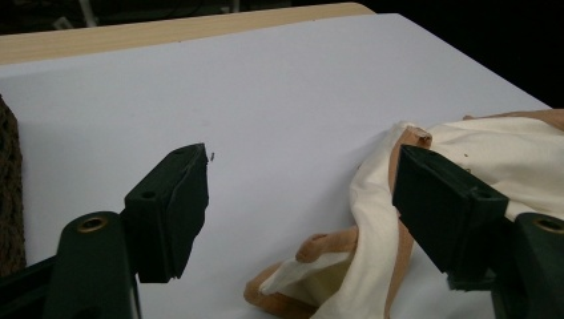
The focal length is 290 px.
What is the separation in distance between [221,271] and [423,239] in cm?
13.1

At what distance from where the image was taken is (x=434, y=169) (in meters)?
0.082

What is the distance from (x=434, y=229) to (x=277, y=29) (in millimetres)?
375

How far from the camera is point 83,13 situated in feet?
4.657

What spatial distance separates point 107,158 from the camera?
21.9 centimetres

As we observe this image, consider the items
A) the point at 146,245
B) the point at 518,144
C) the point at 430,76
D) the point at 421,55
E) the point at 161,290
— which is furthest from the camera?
the point at 421,55

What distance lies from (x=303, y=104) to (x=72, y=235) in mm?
257

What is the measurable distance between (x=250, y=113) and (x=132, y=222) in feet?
0.709

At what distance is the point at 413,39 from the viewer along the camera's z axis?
1.474 feet

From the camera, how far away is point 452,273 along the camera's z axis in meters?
0.073

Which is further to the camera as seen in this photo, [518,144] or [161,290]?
[518,144]

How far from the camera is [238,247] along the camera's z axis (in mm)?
190

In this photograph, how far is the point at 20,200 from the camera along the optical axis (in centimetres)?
18.4

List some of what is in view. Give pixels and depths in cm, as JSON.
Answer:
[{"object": "garment", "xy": [371, 219], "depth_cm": 16.0}]

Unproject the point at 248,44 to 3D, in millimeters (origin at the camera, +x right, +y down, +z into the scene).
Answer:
(-41, -144, 360)

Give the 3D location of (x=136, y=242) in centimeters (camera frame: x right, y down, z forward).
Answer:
(-3.5, 2.1, 7.0)

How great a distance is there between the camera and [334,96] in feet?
1.037

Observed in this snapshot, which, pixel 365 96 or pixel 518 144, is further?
pixel 365 96
